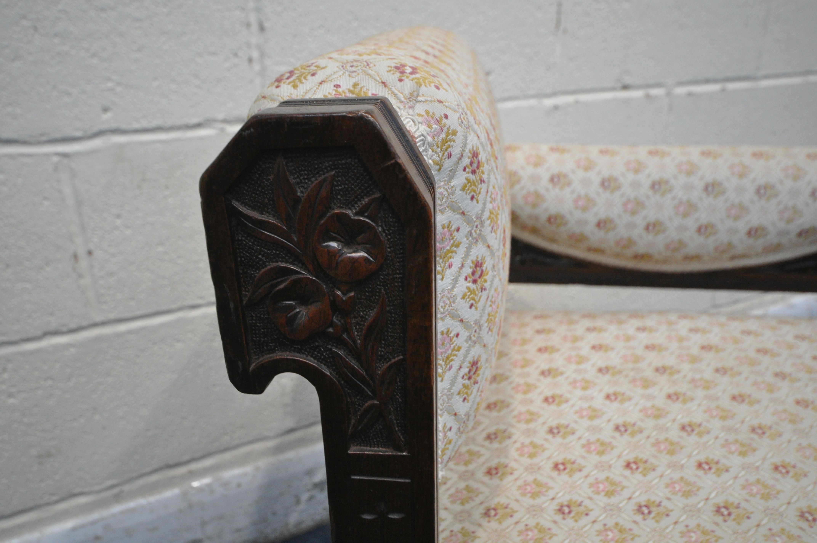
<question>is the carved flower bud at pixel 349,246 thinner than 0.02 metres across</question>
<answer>No.</answer>
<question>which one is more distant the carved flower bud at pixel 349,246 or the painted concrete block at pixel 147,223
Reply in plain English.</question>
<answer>Given the carved flower bud at pixel 349,246 and the painted concrete block at pixel 147,223, the farther one from the lens is the painted concrete block.</answer>
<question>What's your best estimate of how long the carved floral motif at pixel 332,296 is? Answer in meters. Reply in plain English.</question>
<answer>Lengthwise, the carved floral motif at pixel 332,296 comes in at around 0.163 metres.</answer>
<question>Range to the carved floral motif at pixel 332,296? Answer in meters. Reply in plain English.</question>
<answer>The depth of the carved floral motif at pixel 332,296 is 0.360 metres.</answer>
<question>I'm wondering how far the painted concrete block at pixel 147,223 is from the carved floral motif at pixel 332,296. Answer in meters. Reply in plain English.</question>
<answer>The direct distance between the carved floral motif at pixel 332,296 and the painted concrete block at pixel 147,223 works out to 0.570 metres.</answer>
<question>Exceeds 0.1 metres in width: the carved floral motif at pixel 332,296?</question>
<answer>No.</answer>
